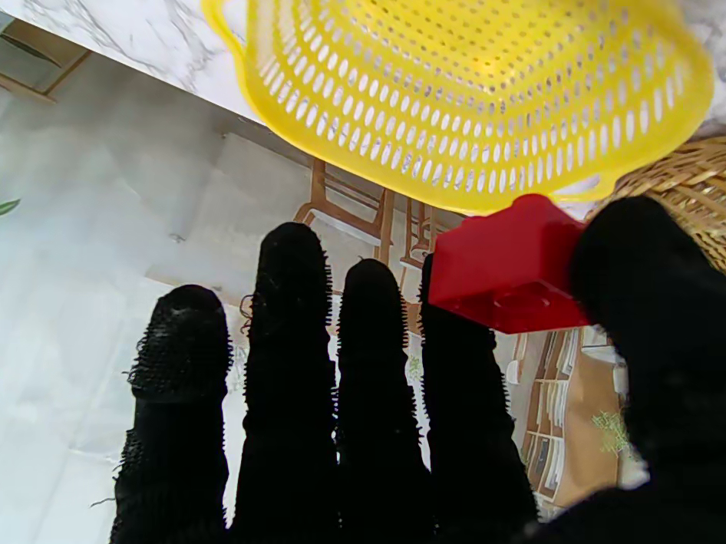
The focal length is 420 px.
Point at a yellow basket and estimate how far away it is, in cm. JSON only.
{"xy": [482, 102], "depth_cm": 24.1}
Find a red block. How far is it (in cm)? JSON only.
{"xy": [499, 282], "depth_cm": 8.6}
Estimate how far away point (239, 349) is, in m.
0.566
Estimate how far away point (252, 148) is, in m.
0.631
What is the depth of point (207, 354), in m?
0.089
